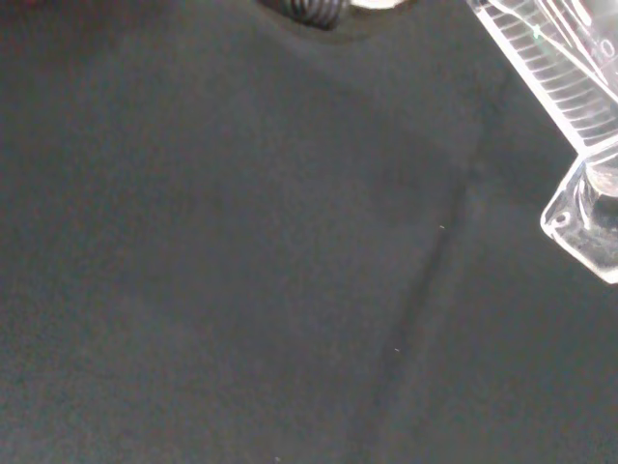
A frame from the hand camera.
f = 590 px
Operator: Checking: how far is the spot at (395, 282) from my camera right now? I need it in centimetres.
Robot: 27.2
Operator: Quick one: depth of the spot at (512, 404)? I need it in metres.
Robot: 0.291
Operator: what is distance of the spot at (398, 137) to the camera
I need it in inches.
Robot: 11.0
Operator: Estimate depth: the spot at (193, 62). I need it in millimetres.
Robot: 244
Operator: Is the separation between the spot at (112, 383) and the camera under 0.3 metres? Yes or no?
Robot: Yes.
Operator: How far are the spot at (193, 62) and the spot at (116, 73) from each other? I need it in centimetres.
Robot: 3.1
